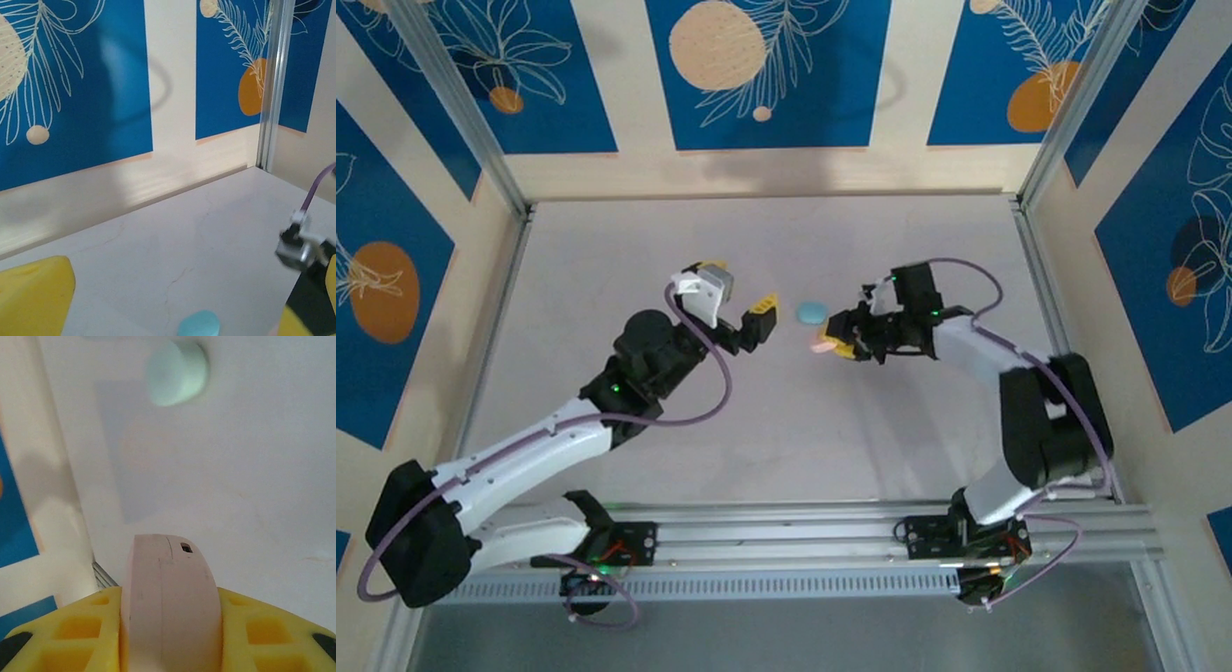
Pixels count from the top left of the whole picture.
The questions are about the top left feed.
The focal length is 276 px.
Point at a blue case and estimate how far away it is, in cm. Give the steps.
Location: (199, 323)
Edge pixels: (180, 323), (219, 323)
Span in pixels = 219 − 180 = 39 px
Actual span ≈ 5.5 cm
Depth = focal length × actual span / span in pixels = 276 × 5.5 / 39 = 38.9 cm
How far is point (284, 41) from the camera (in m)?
0.743
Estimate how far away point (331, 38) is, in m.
0.660
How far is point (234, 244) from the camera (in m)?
0.552
